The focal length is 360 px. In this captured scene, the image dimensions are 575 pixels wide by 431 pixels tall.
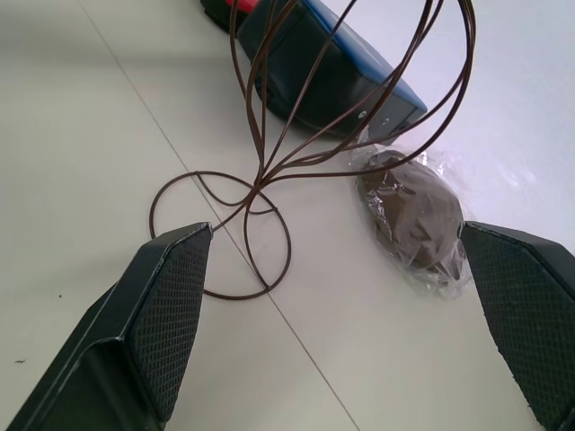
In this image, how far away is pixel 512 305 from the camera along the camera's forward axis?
7.8 cm

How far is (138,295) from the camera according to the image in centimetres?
6.3

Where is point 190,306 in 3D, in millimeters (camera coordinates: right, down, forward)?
(-22, 22, 83)

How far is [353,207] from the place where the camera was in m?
0.553

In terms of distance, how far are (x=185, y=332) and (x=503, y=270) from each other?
0.244 ft

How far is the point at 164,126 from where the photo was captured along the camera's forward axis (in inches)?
17.58

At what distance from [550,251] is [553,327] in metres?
0.015

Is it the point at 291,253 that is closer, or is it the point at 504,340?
the point at 504,340

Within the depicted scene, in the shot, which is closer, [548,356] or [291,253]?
[548,356]

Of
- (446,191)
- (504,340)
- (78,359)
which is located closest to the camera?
(78,359)

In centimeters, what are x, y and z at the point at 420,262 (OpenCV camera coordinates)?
(19.6, 7.0, 50.5)

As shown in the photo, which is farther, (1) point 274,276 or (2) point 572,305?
(1) point 274,276

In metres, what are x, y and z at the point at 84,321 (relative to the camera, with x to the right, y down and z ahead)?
(-0.034, 0.018, 0.060)

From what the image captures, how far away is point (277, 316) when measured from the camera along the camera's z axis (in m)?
0.382

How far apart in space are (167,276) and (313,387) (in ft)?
1.104

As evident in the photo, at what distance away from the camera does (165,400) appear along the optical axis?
0.225 ft

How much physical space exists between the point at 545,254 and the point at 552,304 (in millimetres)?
10

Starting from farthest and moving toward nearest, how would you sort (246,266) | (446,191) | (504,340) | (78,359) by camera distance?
(446,191) → (246,266) → (504,340) → (78,359)

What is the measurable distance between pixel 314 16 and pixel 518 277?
42.0 centimetres

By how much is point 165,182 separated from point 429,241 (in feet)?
1.227

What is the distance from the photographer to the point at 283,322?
1.252 ft

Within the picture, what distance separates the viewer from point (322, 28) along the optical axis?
0.412 m

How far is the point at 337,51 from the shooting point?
1.337 feet
